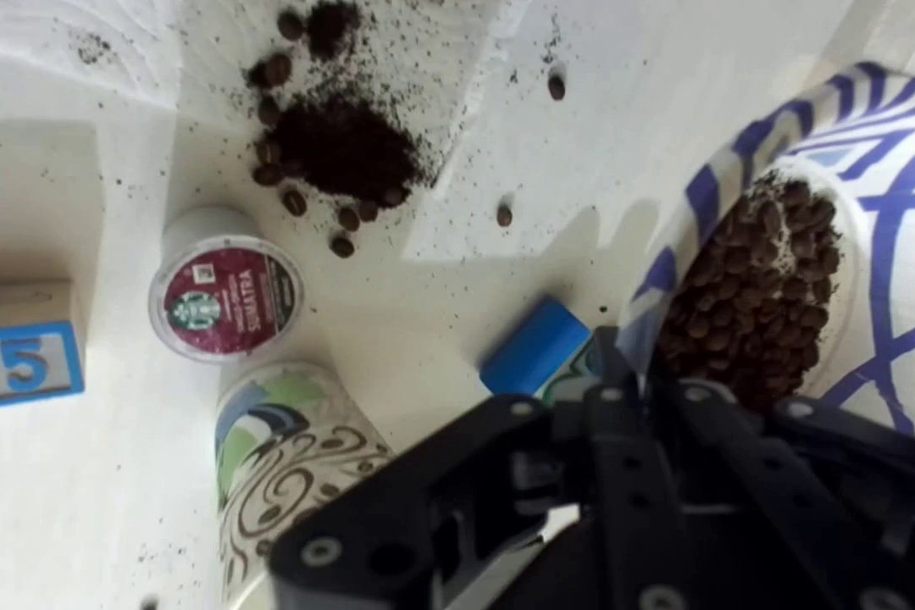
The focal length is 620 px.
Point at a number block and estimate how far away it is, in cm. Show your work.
Position in the image: (20, 344)
Edge pixels: (11, 286), (26, 401)
Apparent size = √((26 - 11)² + (401 - 286)²) = 116 px
Physical size ≈ 4.0 cm
Depth = focal length · physical size / apparent size = 620 · 4.0 / 116 = 21.4 cm
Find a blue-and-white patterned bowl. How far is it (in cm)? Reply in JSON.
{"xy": [878, 134], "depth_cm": 15.9}
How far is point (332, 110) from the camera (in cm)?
23.8
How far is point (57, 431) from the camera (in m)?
0.25
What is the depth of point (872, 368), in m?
0.20
